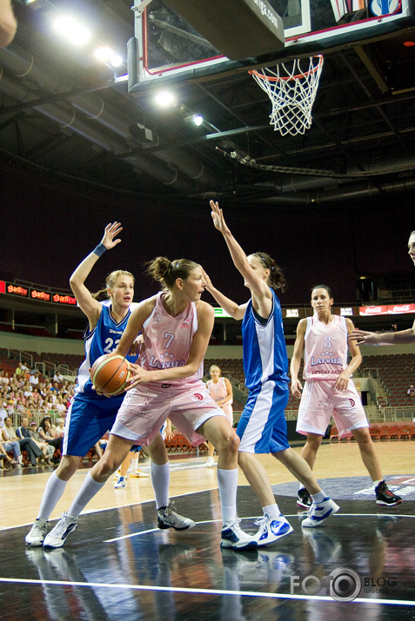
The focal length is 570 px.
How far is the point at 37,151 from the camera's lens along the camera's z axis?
22.4 m

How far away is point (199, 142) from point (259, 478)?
1919 cm

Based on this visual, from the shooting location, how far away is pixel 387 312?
2948cm

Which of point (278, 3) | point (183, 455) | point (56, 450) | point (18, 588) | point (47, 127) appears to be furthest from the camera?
point (47, 127)

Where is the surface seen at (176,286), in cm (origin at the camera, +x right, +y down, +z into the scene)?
(-22, -17, 407)

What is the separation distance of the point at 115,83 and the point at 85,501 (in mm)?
13236

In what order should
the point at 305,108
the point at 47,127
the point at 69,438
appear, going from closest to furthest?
1. the point at 69,438
2. the point at 305,108
3. the point at 47,127

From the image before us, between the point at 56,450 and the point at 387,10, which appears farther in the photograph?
the point at 56,450

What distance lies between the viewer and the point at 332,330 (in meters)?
5.84

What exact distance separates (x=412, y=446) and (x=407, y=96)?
35.5ft

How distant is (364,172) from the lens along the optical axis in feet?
79.7

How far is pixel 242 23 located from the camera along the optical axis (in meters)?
3.89

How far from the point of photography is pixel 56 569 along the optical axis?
3545mm

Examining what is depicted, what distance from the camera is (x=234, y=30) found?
3951 millimetres

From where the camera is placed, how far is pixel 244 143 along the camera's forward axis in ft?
78.5

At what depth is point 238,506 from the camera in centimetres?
578

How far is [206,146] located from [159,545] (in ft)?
70.2

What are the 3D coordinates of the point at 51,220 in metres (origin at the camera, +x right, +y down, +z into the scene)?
(-6.87, -3.99, 25.34)

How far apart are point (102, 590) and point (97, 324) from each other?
7.28 feet

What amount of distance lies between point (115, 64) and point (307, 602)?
1483 cm

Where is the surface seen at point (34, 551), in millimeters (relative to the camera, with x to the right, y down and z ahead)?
(-1244, 1732, 4129)

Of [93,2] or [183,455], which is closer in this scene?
[93,2]

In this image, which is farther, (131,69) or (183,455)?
(183,455)
